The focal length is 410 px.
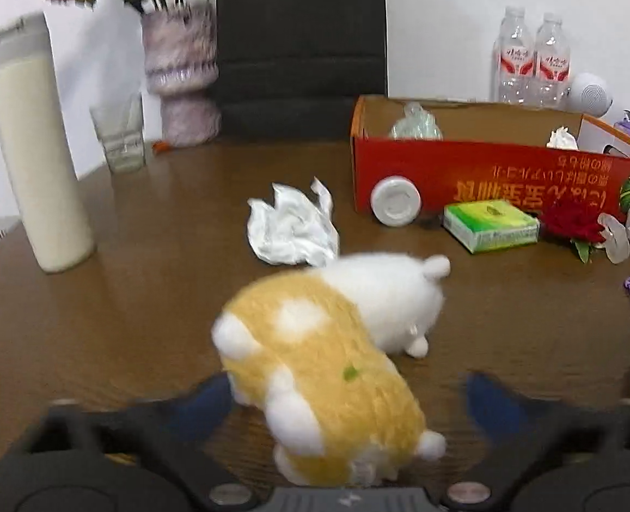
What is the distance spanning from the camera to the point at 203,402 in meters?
0.122

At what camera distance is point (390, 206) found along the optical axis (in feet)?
1.072

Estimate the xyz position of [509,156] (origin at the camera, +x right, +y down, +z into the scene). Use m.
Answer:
(0.161, -0.086, 0.306)

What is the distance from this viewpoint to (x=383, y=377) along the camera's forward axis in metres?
0.128

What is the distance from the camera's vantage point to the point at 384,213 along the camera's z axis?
32.9 centimetres

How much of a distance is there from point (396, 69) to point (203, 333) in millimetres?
573

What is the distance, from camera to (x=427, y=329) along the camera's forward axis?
202 millimetres

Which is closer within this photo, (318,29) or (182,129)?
(318,29)

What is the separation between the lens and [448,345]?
212mm

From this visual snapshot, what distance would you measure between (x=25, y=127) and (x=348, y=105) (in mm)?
431

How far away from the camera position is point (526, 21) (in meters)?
0.531

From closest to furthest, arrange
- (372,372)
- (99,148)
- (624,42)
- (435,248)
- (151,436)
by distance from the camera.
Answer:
(151,436)
(372,372)
(435,248)
(624,42)
(99,148)

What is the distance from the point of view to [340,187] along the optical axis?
1.377 ft

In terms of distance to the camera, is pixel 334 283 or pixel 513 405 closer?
pixel 513 405

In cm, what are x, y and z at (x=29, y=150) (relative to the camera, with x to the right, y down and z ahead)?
(-23.7, -8.9, 26.7)

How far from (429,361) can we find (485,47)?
0.597 meters

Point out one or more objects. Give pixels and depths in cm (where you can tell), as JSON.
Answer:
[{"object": "red cardboard box", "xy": [490, 182], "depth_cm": 32.2}, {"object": "black bag", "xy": [302, 30], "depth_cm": 52.2}, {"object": "green packet", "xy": [490, 226], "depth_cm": 28.6}, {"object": "glass", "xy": [122, 139]}, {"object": "crumpled tissue", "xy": [293, 228], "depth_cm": 28.9}, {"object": "cream flask", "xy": [34, 149], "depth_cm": 26.9}]

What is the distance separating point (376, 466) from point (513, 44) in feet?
2.103
